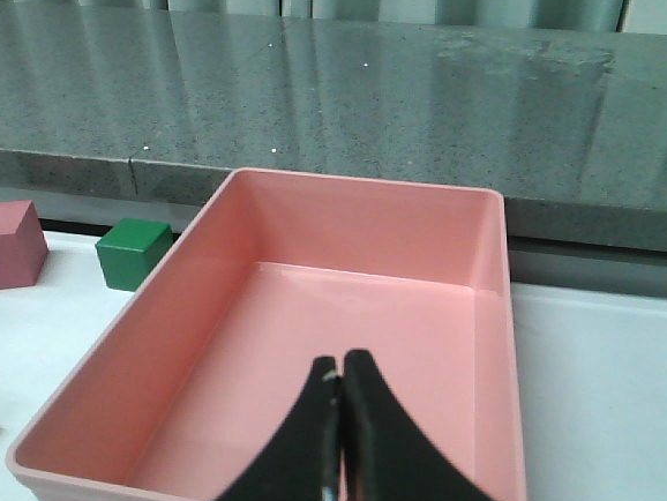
**Question:** How far away from the viewer does pixel 255,269 sit, in m?
**Answer:** about 0.553 meters

**Question:** Tell me the distance from the camera to pixel 152,464. Give it in m.
**Answer:** about 0.377 meters

**Question:** What depth would a depth sensor at the camera report for pixel 156,170, in m?
**Answer:** about 0.543 meters

**Question:** Of pixel 28,7 and pixel 188,106, which one is farther from the camera?
**Answer:** pixel 28,7

**Question:** If you measured straight from pixel 255,269 to pixel 156,170 with a ruler, what would you get, in m?
**Answer:** about 0.133 meters

**Question:** Is it the case that pixel 57,111 lies farther from the camera than pixel 253,161? True or false?
**Answer:** true

**Question:** Next, the distance between pixel 188,106 and pixel 152,464. Give it in m.
**Answer:** about 0.424 meters

**Question:** how far pixel 253,161 from pixel 28,7
Give it in m.
**Answer:** about 0.789 meters

